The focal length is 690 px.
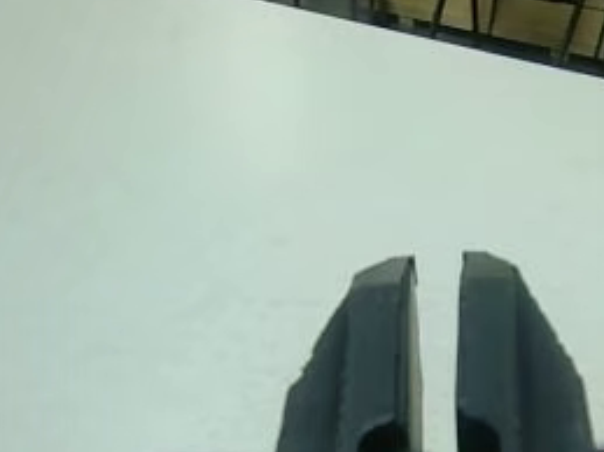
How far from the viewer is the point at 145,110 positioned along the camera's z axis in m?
0.487

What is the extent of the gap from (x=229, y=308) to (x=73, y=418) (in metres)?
0.078

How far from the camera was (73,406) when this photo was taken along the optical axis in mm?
271

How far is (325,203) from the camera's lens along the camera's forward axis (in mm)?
389

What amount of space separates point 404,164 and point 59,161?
196 mm

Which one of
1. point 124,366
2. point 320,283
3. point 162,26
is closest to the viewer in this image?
point 124,366

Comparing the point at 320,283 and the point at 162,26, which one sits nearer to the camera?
the point at 320,283

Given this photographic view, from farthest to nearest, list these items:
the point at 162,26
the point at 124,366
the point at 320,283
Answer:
the point at 162,26
the point at 320,283
the point at 124,366

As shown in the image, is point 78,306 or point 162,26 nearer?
point 78,306

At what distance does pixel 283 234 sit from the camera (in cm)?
36.6

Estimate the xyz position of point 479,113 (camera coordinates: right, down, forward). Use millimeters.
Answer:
(126, -81, 490)

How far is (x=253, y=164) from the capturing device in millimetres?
427

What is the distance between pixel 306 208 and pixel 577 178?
0.169 metres

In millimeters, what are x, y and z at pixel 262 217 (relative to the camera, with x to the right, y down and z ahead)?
(-20, -4, 378)

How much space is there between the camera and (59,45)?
1.904 ft

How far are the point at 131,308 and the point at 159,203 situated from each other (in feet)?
0.285

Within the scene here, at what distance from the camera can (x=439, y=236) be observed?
0.361 meters

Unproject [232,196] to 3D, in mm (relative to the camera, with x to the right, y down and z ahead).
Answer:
(-37, -15, 397)

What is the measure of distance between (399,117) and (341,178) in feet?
0.308

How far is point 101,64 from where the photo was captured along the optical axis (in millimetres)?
550

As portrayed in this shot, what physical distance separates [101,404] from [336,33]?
431 millimetres

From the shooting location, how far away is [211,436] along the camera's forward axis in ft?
0.839
